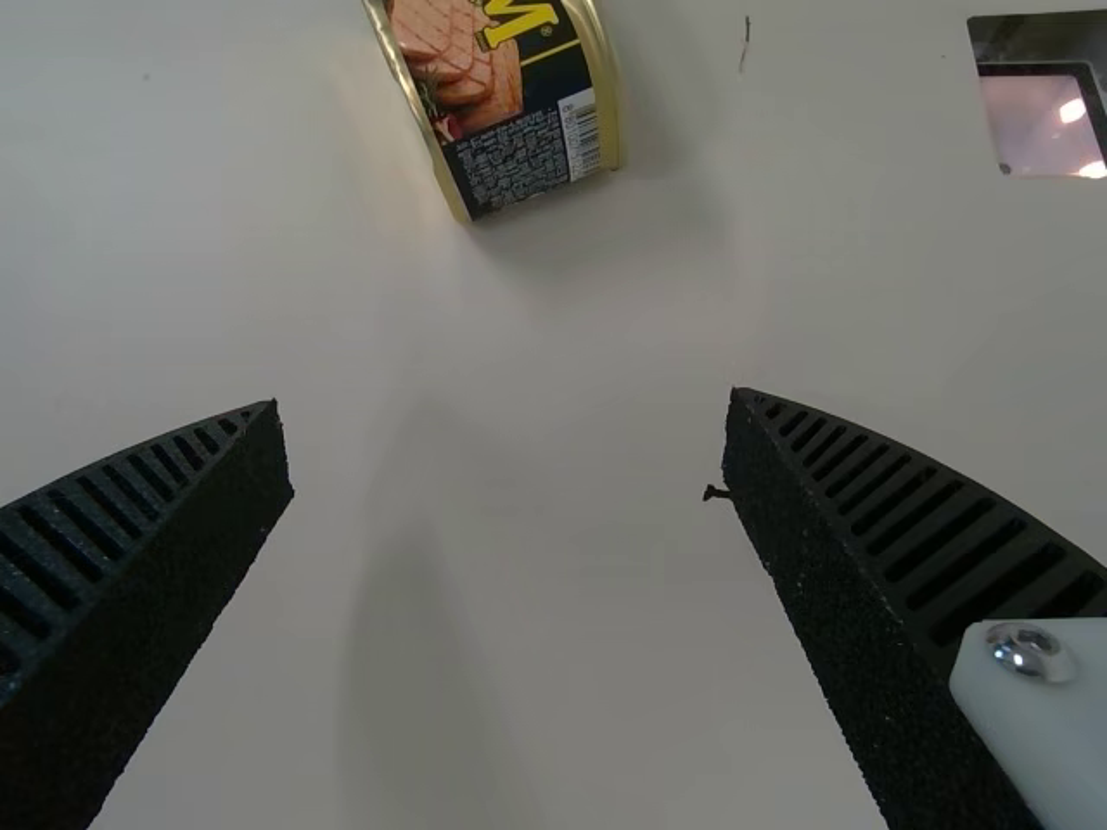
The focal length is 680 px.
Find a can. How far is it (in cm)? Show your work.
Location: (509, 82)
Edge pixels: (414, 112), (607, 42)
Apparent size = sqrt((607 - 414)^2 + (112 - 42)^2) = 205 px
True size: about 4.9 cm
Depth = focal length * true size / apparent size = 680 * 4.9 / 205 = 16.3 cm
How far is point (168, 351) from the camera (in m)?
0.200
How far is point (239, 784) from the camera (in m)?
0.162
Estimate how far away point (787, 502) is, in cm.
9.7
